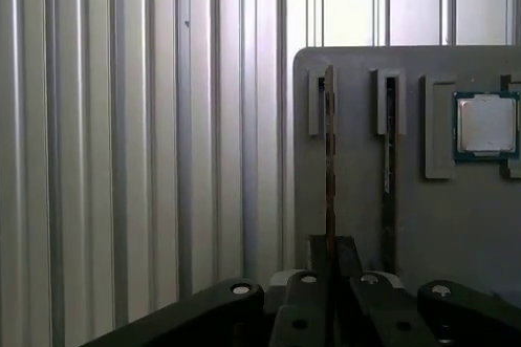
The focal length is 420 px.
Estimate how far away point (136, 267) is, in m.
0.250
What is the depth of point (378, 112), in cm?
22.1
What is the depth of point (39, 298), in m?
0.252
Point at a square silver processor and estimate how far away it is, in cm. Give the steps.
Location: (486, 115)
Edges: (486, 93), (486, 154)
Size in the image = 154 - 93 = 61 px
True size ≈ 3.3 cm
Depth = focal length · true size / size in the image = 420 · 3.3 / 61 = 22.7 cm
